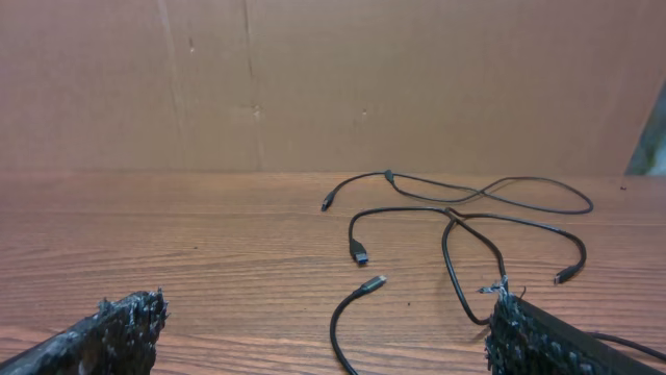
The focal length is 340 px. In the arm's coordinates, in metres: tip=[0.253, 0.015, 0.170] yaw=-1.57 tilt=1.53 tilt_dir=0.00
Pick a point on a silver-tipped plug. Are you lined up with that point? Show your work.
Silver-tipped plug: pixel (374, 281)
Going straight down, the gripper lands: below the picture
Gap right in the picture ≈ 0.043 m
Gap up in the picture ≈ 0.207 m
Picture right, in the arm's axes = (cos(yaw), sin(yaw)) = (cos(-1.57), sin(-1.57)) = (0.001, -1.000)
Picture up, in the arm's axes = (-sin(yaw), cos(yaw)) = (1.000, 0.001)
Move = gap right · picture right + gap up · picture up = 0.043 · (0.001, -1.000) + 0.207 · (1.000, 0.001) = (0.207, -0.043) m
Goal = tip + move = (0.253, 0.015) + (0.207, -0.043) = (0.460, -0.028) m
Distance to move = √(0.207² + (-0.043)²) = 0.211 m
Lined up (within 0.02 m)? 0.211 ≥ 0.02, so no
